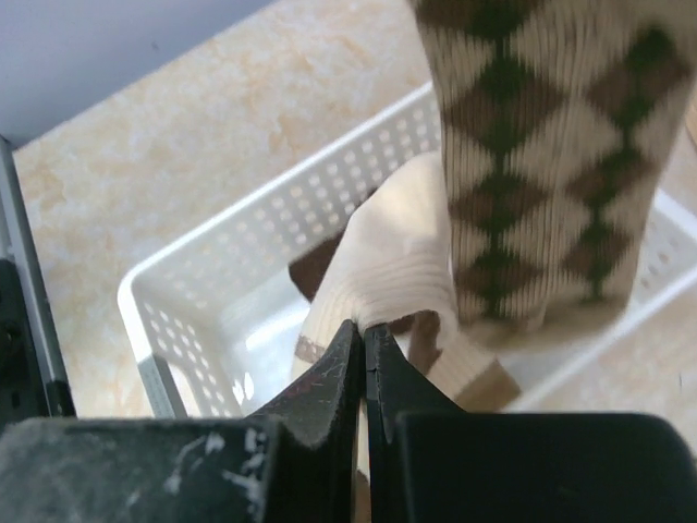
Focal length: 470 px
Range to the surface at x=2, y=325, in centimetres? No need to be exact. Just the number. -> 41
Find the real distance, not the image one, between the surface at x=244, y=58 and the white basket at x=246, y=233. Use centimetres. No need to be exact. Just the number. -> 29
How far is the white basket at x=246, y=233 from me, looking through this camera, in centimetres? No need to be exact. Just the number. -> 34
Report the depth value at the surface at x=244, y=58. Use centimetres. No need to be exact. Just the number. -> 54
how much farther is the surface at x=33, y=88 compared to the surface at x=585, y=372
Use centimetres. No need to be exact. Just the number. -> 28
